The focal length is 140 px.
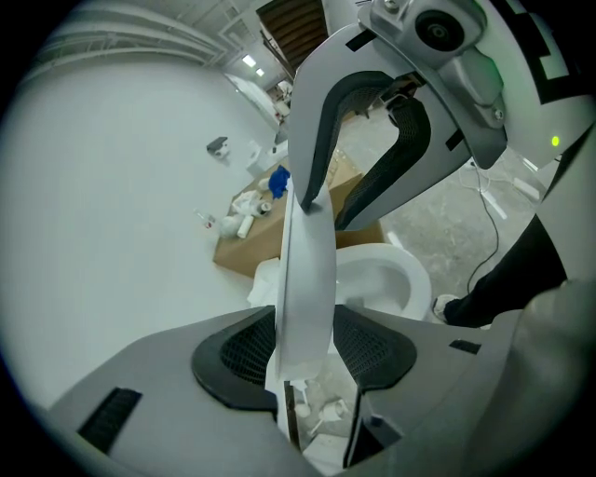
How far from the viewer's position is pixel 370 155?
4.594ft

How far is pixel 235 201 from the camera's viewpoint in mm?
693

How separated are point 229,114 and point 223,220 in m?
1.948

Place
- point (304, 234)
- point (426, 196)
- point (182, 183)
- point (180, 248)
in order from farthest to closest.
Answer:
point (426, 196), point (182, 183), point (180, 248), point (304, 234)

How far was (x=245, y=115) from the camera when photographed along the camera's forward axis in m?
1.918

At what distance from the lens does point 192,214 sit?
2.264 feet

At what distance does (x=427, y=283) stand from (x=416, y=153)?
458 mm

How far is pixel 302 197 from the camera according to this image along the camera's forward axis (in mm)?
101

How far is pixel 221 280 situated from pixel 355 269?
0.684m

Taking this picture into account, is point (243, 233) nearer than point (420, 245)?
Yes

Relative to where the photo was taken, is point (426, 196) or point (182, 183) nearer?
point (182, 183)

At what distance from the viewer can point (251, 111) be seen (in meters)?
2.294

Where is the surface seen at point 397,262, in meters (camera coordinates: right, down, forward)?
(0.296, 0.080, 0.390)

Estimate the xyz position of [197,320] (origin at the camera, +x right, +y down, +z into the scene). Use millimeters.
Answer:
(-477, 381, 504)

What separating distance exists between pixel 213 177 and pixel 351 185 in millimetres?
1023

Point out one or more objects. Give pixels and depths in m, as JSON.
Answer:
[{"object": "bowl", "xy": [384, 278], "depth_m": 0.428}, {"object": "lid", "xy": [307, 269], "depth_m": 0.090}]

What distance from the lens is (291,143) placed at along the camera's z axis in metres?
0.068

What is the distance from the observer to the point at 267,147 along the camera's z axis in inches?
85.51
